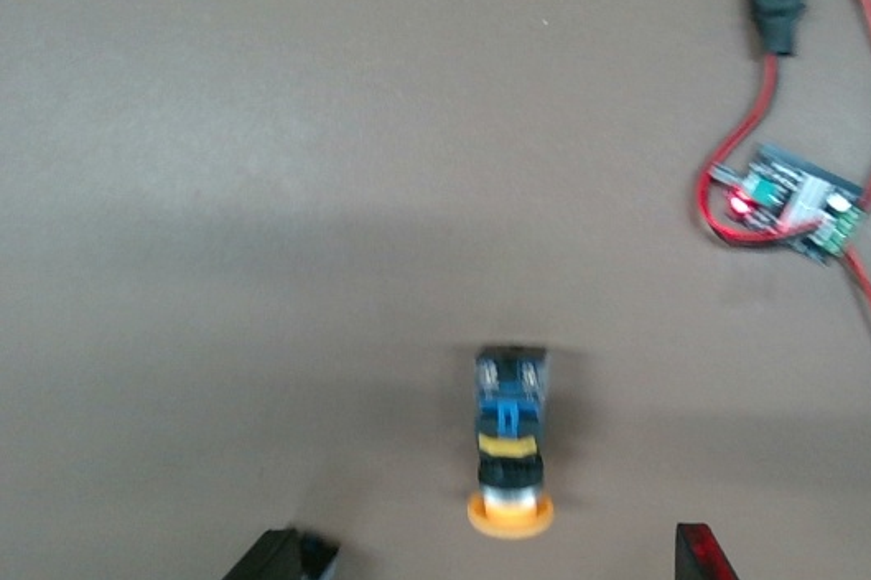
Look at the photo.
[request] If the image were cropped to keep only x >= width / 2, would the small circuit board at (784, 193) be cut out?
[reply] no
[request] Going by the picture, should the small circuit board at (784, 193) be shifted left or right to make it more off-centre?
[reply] right
